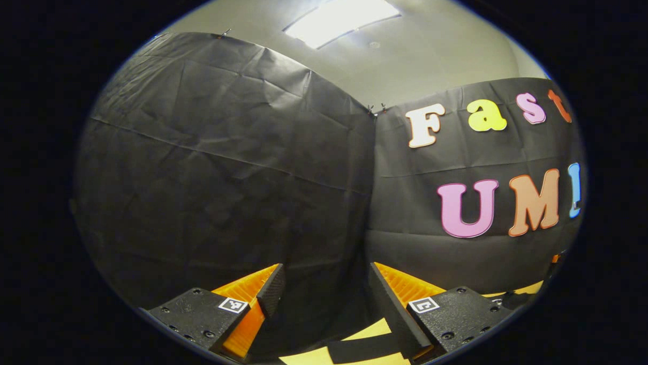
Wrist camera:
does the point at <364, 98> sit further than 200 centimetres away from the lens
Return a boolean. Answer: False
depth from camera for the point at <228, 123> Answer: 48.6 centimetres
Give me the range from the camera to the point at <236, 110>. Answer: 50.6 centimetres
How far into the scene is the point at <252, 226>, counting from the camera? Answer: 51.3 centimetres
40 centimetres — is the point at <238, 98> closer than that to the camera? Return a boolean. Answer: False
